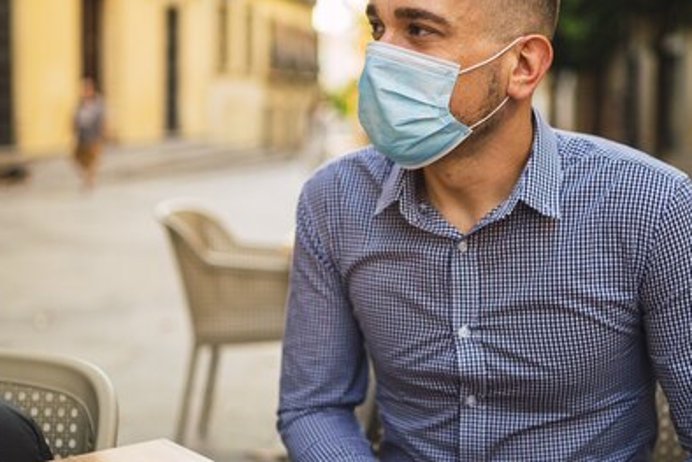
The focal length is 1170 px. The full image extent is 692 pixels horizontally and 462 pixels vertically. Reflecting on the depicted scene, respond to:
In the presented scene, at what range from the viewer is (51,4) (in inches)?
923

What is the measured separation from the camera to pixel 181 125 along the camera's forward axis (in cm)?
3117

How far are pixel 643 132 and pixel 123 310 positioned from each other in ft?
68.6

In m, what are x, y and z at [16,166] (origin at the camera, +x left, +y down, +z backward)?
(5.01, -0.99, -18.21)

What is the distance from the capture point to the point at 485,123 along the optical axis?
6.77 ft

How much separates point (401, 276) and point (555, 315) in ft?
0.92

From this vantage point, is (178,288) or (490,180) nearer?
(490,180)

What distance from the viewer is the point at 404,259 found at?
6.70 ft

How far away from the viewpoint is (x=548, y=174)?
1982 millimetres

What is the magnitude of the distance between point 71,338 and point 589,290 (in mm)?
5404

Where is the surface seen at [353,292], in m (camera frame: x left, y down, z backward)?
(-0.01, 0.11, -2.11)

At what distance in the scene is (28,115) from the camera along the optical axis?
22.6m

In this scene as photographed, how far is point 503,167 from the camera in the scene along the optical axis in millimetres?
2066

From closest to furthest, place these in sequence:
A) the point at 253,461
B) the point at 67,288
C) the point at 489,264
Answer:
the point at 489,264, the point at 253,461, the point at 67,288

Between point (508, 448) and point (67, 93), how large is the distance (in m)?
22.9

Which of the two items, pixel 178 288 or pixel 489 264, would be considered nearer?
pixel 489 264

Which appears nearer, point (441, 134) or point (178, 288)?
point (441, 134)

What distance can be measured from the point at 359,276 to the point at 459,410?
0.97ft

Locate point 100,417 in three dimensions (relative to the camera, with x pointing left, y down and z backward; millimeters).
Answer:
(436, 332, -2130)

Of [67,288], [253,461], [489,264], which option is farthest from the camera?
[67,288]

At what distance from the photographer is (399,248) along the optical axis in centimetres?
205

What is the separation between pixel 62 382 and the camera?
7.28 feet

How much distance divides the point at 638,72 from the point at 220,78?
40.7ft
